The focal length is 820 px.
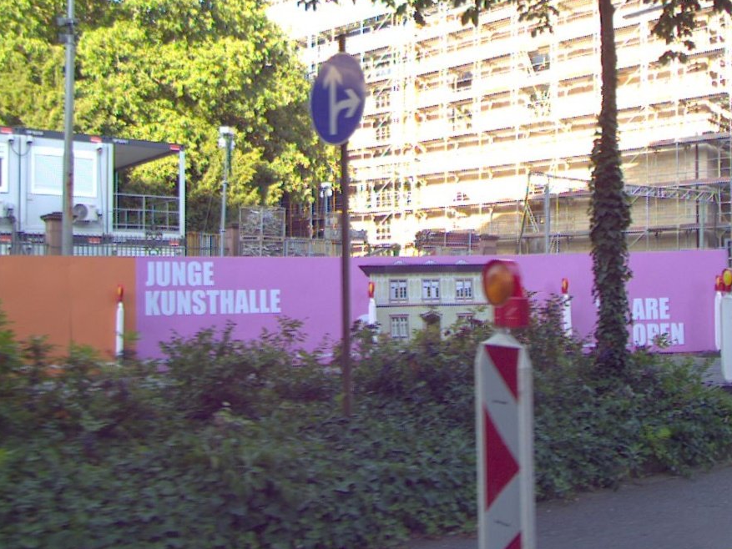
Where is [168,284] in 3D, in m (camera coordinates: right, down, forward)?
(-3.50, 0.17, 14.48)

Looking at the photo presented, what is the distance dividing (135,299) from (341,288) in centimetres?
379

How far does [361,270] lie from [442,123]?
3753 centimetres

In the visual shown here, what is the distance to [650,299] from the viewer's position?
16.6 metres

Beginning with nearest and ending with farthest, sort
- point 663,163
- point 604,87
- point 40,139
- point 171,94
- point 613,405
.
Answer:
point 613,405 → point 604,87 → point 40,139 → point 171,94 → point 663,163

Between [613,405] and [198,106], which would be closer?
[613,405]

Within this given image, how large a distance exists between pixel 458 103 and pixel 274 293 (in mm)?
38555

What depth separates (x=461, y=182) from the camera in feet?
166

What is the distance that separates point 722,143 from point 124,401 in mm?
42613

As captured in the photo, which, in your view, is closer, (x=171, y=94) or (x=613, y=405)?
(x=613, y=405)

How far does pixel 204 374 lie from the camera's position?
19.0 ft

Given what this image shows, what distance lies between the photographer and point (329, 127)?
5.44 meters

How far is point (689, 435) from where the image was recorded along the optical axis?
675cm

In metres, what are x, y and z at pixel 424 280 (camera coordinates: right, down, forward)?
(1.14, 0.12, 16.06)

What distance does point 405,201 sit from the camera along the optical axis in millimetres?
51459

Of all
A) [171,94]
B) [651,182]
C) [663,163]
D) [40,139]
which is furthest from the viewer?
[663,163]

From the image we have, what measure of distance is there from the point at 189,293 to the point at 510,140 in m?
36.3

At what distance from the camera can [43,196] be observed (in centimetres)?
2280

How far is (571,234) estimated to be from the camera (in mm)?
45627

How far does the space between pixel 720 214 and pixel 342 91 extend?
41.9 meters

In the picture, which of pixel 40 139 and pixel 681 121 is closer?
pixel 40 139

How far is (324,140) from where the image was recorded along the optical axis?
5522 millimetres

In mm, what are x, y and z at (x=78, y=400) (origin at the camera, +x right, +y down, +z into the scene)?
(-1827, 766, 5192)
